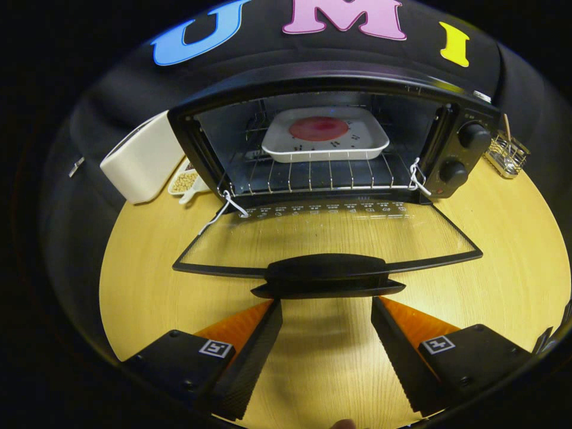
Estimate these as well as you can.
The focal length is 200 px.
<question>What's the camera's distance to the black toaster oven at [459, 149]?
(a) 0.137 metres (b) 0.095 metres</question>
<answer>(a)</answer>
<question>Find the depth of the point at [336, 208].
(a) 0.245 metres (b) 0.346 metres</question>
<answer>(a)</answer>
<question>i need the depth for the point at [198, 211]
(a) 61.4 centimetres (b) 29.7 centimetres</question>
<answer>(b)</answer>
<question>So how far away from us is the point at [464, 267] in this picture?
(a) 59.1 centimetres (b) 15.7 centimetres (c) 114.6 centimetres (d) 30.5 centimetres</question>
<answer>(b)</answer>
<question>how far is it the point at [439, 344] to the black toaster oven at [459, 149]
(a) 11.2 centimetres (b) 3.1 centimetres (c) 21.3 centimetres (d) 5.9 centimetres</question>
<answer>(c)</answer>
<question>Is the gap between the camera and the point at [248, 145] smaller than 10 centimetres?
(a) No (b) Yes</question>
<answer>(a)</answer>
